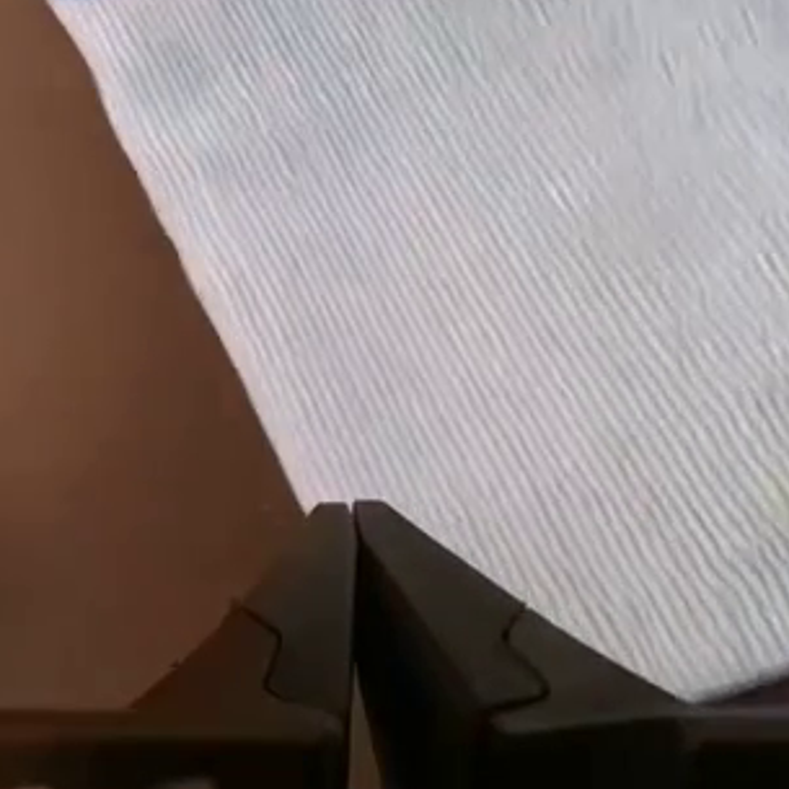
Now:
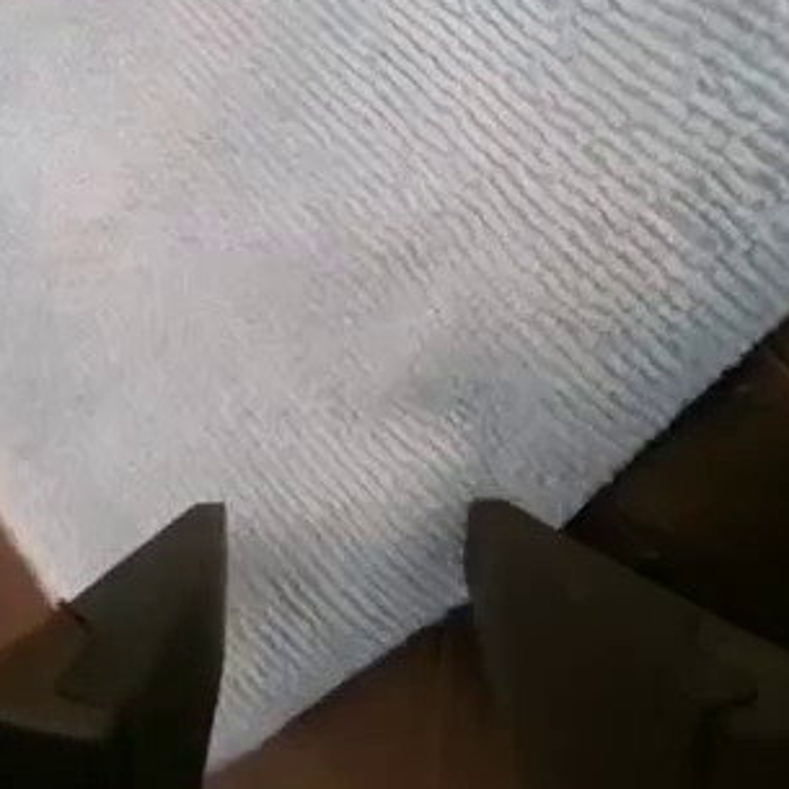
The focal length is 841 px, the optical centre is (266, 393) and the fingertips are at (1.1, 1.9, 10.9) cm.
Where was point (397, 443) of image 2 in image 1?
[703, 561]
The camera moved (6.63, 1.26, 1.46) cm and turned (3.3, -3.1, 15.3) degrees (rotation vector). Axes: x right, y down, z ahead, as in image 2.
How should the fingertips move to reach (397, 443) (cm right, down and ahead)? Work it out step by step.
Same point in image 1: (703, 561)
Lens distortion: small
Corrected for the turn = (703, 561) rotated by (-3.3, 3.1, -15.3) degrees = (804, 484)
Parallax in x = 804 - 397 = 407 px
Pixels from centre = 804 - 266 = 538 px
Depth = (focal length * move right - pixels from centre * move ahead) / parallax = (841 * 6.63 - 538 * 1.46) / 407 = (5575.83 - 785.48) / 407 = 4790.35 / 407 = 11.8 cm
Right of the camera = (x - centre x) * depth / focal length = (397 - 266) * 11.8 / 841 = 1.8 cm
Down from the camera = (y - centre y) * depth / focal length = (443 - 393) * 11.8 / 841 = 0.7 cm
From the fingertips = (right, down, depth) - fingertips = (1.8, 0.7, 11.8) - (1.1, 1.9, 10.9) = (0.7, -1.2, 0.9) cm
Between the fingers? maybe
